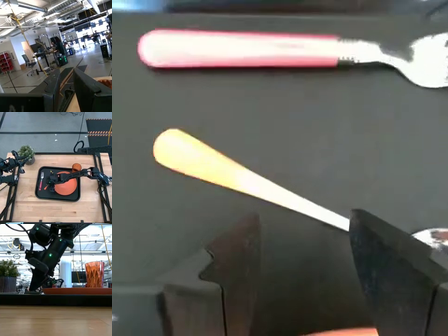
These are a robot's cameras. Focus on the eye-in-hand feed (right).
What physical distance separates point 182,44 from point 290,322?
0.137 meters

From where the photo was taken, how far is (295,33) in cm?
15.8

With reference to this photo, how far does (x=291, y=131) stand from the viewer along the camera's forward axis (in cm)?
14.7

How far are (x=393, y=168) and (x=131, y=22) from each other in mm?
152

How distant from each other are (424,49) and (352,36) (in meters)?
0.037

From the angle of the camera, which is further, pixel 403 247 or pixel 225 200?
pixel 225 200

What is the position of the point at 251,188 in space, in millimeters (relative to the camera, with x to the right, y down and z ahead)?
(-13, 10, 137)

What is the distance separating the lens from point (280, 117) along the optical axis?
14.8 cm

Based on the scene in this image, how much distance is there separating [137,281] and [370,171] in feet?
0.386

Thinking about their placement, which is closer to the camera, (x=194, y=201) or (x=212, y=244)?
(x=212, y=244)

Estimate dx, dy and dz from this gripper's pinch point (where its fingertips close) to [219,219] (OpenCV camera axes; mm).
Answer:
(-36, 5, 27)

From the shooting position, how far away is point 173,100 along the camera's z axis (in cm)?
14.6

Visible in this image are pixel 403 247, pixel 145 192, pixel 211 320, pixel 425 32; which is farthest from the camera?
pixel 425 32

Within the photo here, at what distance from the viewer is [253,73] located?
15.2 centimetres

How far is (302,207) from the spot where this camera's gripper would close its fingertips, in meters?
0.028

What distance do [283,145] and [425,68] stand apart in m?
0.083

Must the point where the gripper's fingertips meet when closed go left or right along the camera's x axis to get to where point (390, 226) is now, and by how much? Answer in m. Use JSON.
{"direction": "right", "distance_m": 0.024}

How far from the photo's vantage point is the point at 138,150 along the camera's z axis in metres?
0.140

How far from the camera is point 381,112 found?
0.152 m

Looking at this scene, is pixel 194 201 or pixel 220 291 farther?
pixel 194 201

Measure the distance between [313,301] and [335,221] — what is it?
0.036m

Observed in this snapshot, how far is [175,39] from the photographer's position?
0.468ft

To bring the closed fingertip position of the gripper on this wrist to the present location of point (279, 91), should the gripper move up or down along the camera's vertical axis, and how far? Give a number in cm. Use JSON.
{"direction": "up", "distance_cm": 5.7}

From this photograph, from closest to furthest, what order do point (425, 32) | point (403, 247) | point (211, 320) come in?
1. point (211, 320)
2. point (403, 247)
3. point (425, 32)

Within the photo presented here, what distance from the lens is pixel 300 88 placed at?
0.152 metres

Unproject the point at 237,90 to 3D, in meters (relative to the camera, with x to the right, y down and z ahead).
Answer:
(-0.021, -0.038, 0.149)

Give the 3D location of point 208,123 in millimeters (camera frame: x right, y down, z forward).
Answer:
(-35, -22, 145)
